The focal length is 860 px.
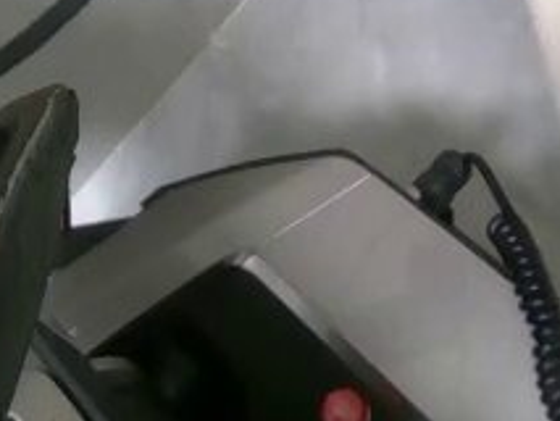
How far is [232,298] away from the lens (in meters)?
0.612

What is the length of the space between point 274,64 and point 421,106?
0.578 ft

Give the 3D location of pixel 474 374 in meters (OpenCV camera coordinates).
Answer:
(0.128, 0.106, 0.562)

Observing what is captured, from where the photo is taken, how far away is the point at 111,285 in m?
0.628

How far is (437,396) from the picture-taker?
56.7 centimetres

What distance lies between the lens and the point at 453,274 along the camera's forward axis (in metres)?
0.583

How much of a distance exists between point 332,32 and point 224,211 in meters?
0.283

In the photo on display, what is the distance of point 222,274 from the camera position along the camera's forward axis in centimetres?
61.9

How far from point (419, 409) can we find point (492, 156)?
0.845 ft

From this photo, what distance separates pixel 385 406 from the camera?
1.880ft

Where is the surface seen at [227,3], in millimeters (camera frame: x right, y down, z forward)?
(-55, -221, 908)

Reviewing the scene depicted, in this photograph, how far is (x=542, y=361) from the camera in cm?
54.4

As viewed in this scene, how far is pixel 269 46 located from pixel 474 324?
42.4 cm

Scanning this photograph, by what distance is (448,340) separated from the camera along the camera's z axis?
57.3 centimetres

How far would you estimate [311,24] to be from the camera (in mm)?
861

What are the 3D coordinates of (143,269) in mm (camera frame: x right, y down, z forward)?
(-96, 41, 632)
